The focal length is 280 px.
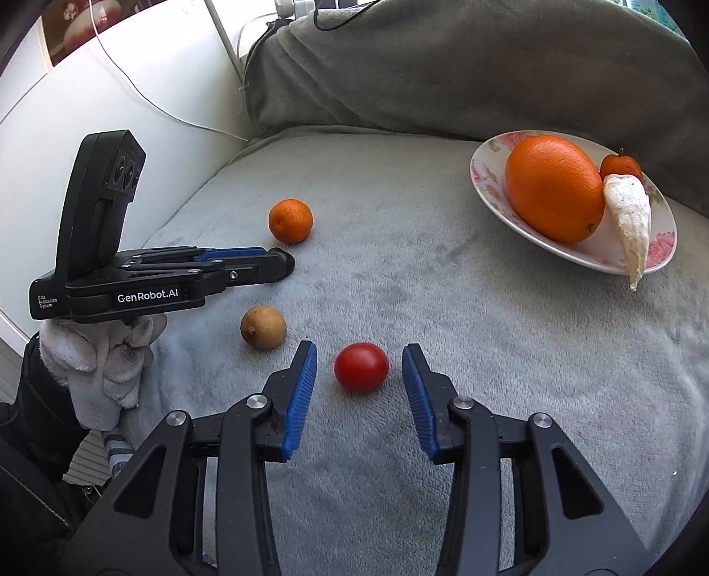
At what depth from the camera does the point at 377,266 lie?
18.0 cm

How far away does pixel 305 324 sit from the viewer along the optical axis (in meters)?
0.164

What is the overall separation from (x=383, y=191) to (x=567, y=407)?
0.702ft

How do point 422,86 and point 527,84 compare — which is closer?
point 527,84

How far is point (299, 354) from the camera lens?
10.7 centimetres

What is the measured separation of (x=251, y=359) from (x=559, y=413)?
0.171m

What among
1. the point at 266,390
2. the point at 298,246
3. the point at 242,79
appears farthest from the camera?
the point at 242,79

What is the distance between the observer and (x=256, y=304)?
7.35 inches

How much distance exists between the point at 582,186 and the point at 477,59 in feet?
0.573

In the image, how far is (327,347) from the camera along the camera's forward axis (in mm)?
150

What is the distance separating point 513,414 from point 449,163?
0.744 ft

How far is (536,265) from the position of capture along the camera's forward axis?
14.4cm

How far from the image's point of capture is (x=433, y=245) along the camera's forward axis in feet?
0.581

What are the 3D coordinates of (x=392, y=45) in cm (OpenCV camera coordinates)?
(3.9, -25.0, 19.8)

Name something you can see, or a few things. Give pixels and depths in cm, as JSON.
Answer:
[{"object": "cherry tomato", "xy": [360, 367], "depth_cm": 11.7}]

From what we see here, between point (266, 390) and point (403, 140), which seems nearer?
point (266, 390)

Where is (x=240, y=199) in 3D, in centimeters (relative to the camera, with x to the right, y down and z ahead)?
(-14.3, -11.1, 31.2)

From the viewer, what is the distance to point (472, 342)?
0.423 ft
